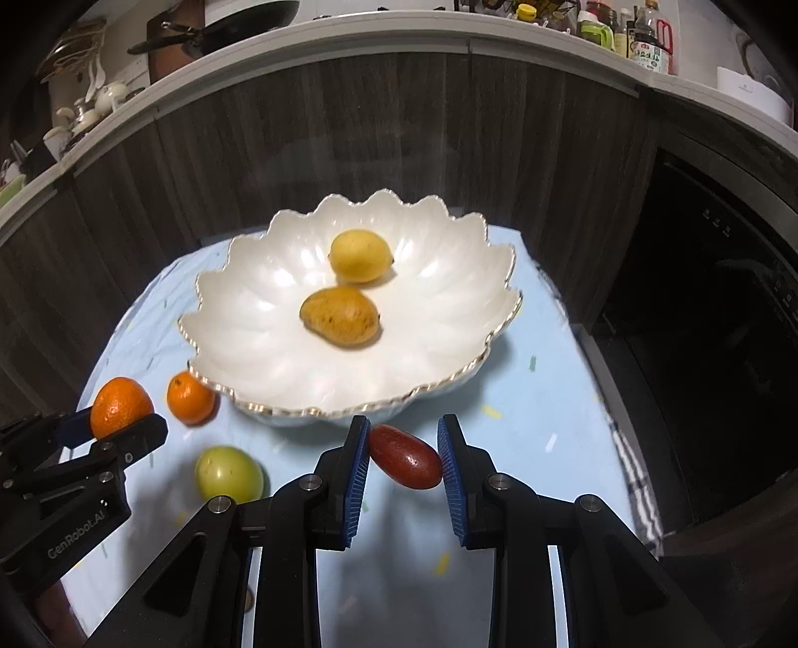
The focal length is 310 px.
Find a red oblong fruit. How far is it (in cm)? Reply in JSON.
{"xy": [405, 456], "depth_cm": 10.4}
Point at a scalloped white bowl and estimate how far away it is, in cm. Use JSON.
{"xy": [250, 309], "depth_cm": 28.4}
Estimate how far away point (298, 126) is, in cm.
41.5
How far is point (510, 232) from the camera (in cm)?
36.6
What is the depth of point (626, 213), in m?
0.517
